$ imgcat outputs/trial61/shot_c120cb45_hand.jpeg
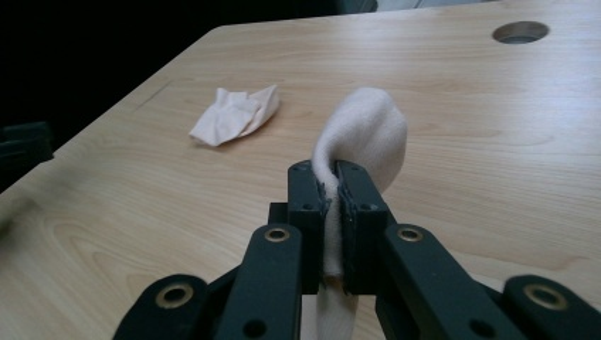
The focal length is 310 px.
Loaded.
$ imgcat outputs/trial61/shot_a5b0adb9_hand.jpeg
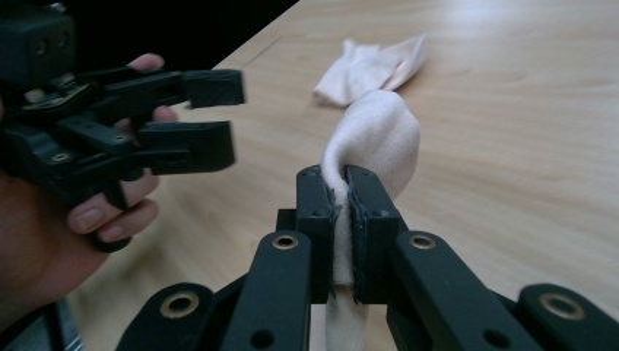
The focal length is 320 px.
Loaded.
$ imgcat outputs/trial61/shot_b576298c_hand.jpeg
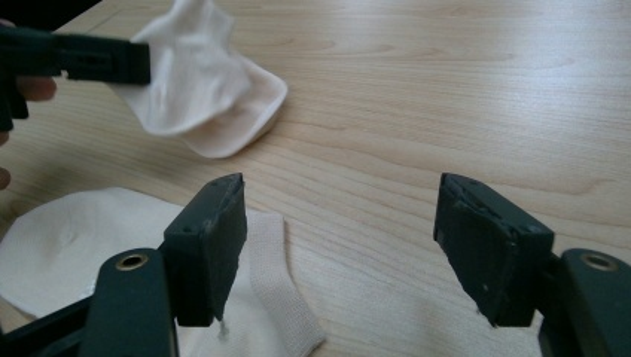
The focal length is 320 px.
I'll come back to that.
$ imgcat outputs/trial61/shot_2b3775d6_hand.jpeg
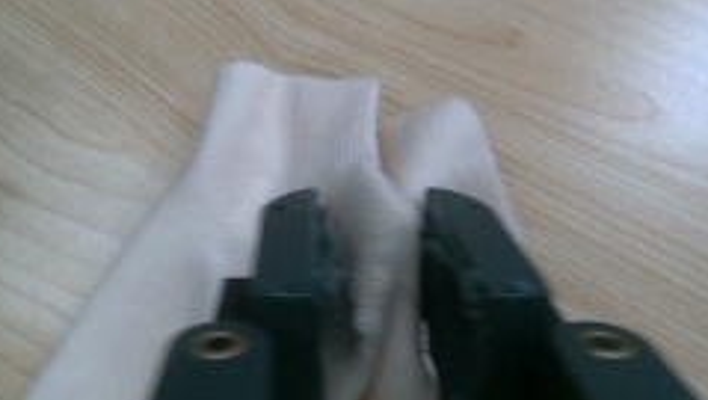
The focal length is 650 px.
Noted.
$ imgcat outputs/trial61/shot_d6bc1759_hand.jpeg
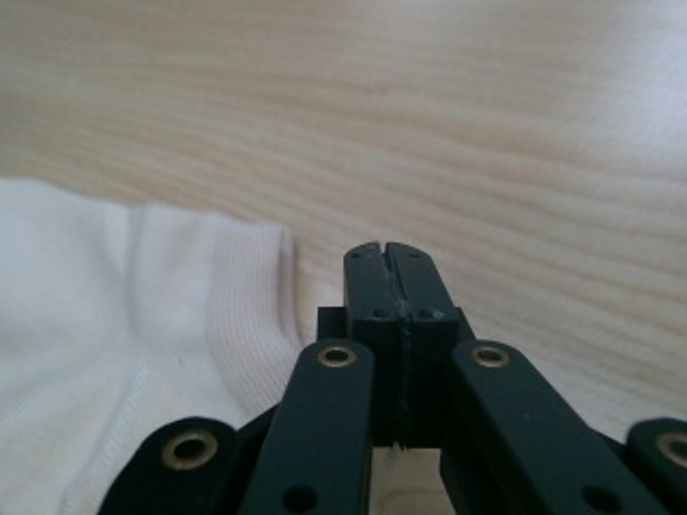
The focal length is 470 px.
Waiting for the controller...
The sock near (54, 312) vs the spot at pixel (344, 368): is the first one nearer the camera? no
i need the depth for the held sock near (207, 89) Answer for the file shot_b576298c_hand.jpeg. 19.9cm
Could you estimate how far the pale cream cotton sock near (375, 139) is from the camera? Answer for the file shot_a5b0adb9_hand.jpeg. 11.5cm
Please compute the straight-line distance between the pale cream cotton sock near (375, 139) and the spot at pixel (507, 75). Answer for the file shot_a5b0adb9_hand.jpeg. 20.1cm
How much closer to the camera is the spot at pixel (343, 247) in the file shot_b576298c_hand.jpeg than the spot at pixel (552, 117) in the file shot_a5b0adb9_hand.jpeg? 5.1cm
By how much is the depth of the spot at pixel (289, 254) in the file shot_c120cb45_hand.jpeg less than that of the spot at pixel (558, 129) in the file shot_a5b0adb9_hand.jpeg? 13.7cm
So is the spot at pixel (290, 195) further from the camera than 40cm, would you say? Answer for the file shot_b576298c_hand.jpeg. no
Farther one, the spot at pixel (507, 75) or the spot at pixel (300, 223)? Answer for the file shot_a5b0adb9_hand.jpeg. the spot at pixel (507, 75)
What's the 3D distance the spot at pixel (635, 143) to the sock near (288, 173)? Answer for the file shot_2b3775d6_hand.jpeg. 9.6cm
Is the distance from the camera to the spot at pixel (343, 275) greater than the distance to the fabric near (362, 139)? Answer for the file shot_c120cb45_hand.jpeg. no
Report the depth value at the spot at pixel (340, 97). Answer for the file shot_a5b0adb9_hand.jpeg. 29.7cm
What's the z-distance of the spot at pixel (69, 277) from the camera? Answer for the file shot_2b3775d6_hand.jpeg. 13.4cm
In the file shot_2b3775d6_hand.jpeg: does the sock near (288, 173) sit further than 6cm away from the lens yes
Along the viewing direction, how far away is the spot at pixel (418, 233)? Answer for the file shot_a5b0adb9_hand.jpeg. 7.4cm
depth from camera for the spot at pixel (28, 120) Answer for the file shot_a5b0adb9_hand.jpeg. 15.2cm
